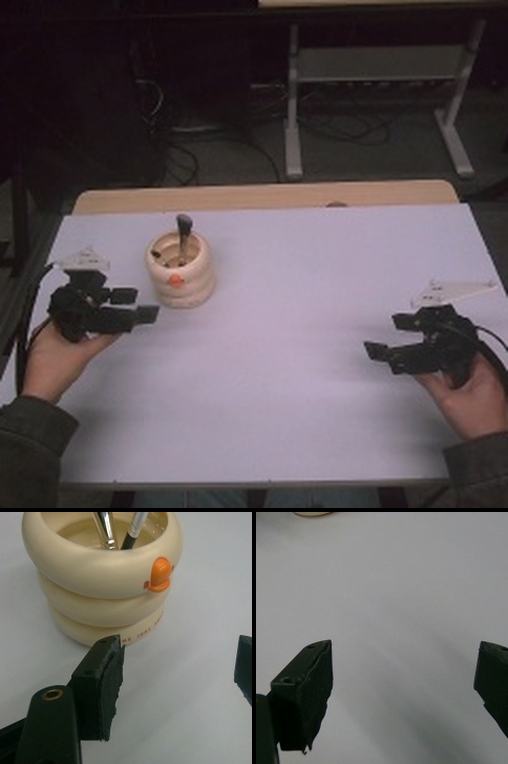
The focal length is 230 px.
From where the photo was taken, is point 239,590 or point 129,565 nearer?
point 129,565

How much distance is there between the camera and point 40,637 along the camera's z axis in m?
0.21

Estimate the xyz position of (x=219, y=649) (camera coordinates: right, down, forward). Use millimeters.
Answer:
(93, 11, 216)

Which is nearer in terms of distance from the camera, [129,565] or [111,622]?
[129,565]

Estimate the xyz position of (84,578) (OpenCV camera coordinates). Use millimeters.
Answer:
(-22, -33, 132)

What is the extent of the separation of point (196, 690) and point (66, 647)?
12.0 cm

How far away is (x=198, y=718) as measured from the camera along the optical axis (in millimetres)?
182

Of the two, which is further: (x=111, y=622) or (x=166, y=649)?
(x=166, y=649)

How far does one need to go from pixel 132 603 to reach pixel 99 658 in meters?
0.08

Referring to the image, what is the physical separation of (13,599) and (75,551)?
0.13 metres

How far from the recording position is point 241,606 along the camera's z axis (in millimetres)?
245

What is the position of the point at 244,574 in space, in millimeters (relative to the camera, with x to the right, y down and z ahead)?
(150, -81, 270)

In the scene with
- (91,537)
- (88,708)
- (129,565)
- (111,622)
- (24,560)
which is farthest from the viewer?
(24,560)

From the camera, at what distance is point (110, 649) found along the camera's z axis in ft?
0.30

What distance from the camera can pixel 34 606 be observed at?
0.23 metres

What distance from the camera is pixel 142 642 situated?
0.21 meters

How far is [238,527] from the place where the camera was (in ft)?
1.05

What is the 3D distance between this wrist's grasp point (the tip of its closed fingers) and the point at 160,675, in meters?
0.09

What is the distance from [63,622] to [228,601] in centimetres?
17.8

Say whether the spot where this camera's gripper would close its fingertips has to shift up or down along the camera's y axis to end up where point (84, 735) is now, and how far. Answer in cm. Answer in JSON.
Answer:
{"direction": "down", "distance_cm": 2.4}

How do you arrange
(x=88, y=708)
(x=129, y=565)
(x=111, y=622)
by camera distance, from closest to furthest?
(x=88, y=708) → (x=129, y=565) → (x=111, y=622)

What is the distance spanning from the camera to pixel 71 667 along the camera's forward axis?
200 mm

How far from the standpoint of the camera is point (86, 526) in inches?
7.62

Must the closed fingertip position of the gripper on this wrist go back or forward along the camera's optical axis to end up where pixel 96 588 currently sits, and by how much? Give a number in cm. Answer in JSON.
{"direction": "forward", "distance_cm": 2.4}

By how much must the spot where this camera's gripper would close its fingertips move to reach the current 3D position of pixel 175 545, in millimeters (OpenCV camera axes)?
(4, -66, 29)

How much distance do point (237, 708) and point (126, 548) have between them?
0.16 meters
